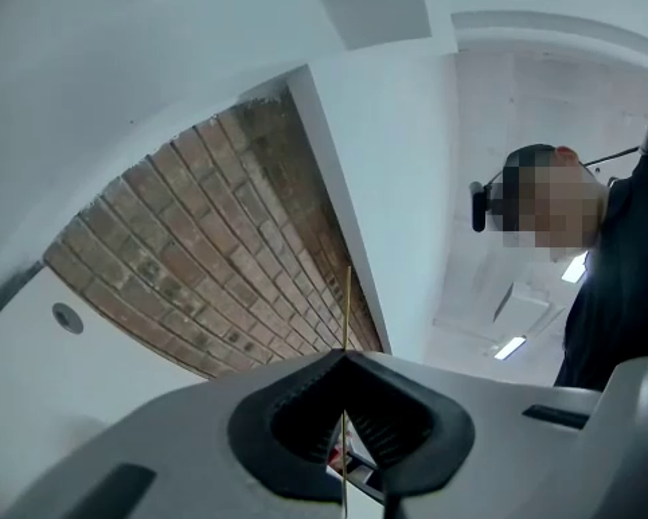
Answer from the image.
the depth at point column 512, row 307?
a: 221.3 cm
b: 152.1 cm
c: 468.2 cm
d: 321.9 cm

a: 221.3 cm

Does point column 213, row 265 fall at a range of less than 89 cm from the camera?
a: No
b: Yes

b: Yes

Length of the straight line joining point column 401, row 162 and point column 296, row 230?
a: 53.8 cm
b: 30.9 cm
c: 93.7 cm

a: 53.8 cm

camera to point column 438, row 157 distance pls
a: 117.0 cm
b: 56.2 cm
c: 27.0 cm

a: 117.0 cm

Depth reading at point column 487, row 262?
a: 429.7 cm
b: 222.2 cm

b: 222.2 cm

Depth estimate for point column 401, row 162, please.
a: 149.3 cm
b: 77.1 cm

b: 77.1 cm

I need to know if point column 296, row 230 is closer than 140 cm to the camera.
a: Yes
b: No

a: Yes

